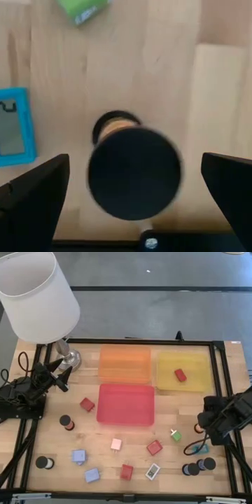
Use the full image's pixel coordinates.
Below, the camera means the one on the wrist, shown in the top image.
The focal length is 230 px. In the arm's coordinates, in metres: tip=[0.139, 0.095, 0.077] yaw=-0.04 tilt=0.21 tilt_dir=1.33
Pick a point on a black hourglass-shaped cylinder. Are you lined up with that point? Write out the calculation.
Black hourglass-shaped cylinder: at (132, 168)
Spot straight below the gripper: (140, 164)
Error right in the image ≈ -0.004 m
Error up in the image ≈ 0.002 m
Image right, in the arm's axes = (cos(yaw), sin(yaw)) = (cos(-0.04), sin(-0.04)) = (0.999, -0.040)
Image up, in the arm's axes = (-sin(yaw), cos(yaw)) = (0.040, 0.999)
Move = error right · image right + error up · image up = -0.004 · (0.999, -0.040) + 0.002 · (0.040, 0.999) = (-0.004, 0.002) m
New position = tip + move = (0.139, 0.095) + (-0.004, 0.002) = (0.135, 0.097) m
Distance to move = √((-0.004)² + 0.002²) = 0.004 m
Lined up (within 0.02 m)? 0.004 < 0.02, so yes
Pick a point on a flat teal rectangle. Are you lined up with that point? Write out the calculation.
Flat teal rectangle: at (5, 127)
Spot straight below the gripper: (140, 164)
Error right in the image ≈ -0.097 m
Error up in the image ≈ 0.006 m
Image right, in the arm's axes = (cos(yaw), sin(yaw)) = (cos(-0.04), sin(-0.04)) = (0.999, -0.040)
Image up, in the arm's axes = (-sin(yaw), cos(yaw)) = (0.040, 0.999)
Move = error right · image right + error up · image up = -0.097 · (0.999, -0.040) + 0.006 · (0.040, 0.999) = (-0.097, 0.010) m
New position = tip + move = (0.139, 0.095) + (-0.097, 0.010) = (0.042, 0.105) m
Distance to move = √((-0.097)² + 0.010²) = 0.098 m
Lined up (within 0.02 m)? 0.098 ≥ 0.02, so no
